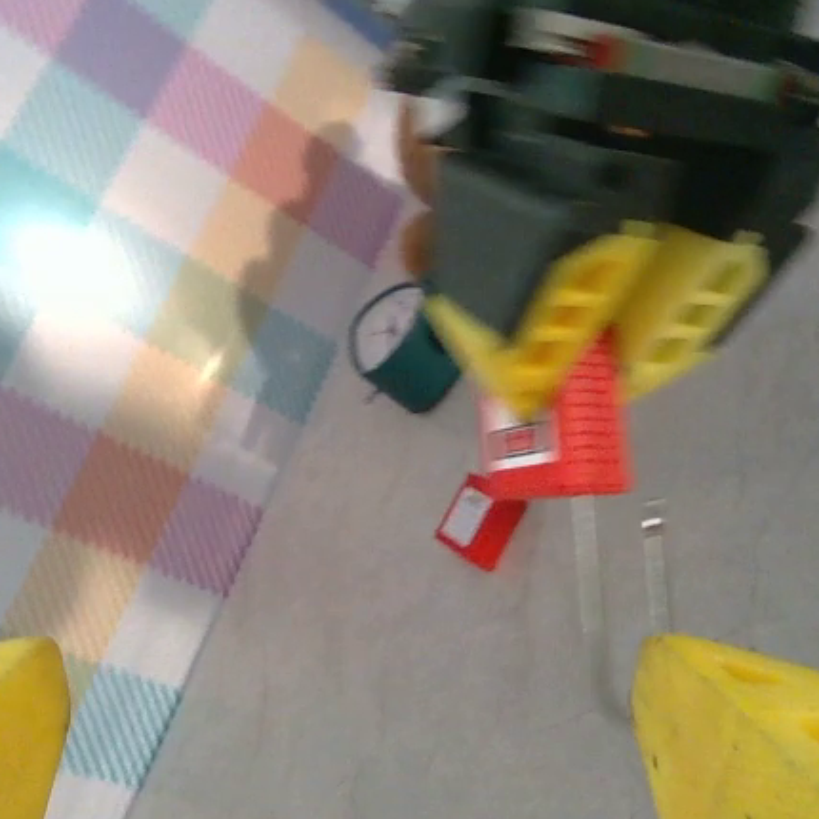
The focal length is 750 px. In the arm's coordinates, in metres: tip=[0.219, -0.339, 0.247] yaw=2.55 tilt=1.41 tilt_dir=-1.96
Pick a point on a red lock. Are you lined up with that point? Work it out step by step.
Red lock: pixel (562, 421)
Going straight down, the gripper lands: right of the picture
Gap right in the picture ~ 0.006 m, ignoring height (the point only appears left of the landing spot because of the viewpoint)
Gap up in the picture ~ 0.087 m
Picture right, in the arm's axes = (cos(yaw), sin(yaw)) = (cos(2.55), sin(2.55)) = (-0.830, 0.558)
Picture up, in the arm's axes = (-sin(yaw), cos(yaw)) = (-0.558, -0.830)
Move = gap right * picture right + gap up * picture up = 0.006 * (-0.830, 0.558) + 0.087 * (-0.558, -0.830) = (-0.054, -0.069) m
Target = tip + move = (0.219, -0.339) + (-0.054, -0.069) = (0.165, -0.408) m
Distance to move = sqrt((-0.054)**2 + (-0.069)**2) = 0.088 m
Lined up (within 0.02 m)? 0.088 >= 0.02, so no
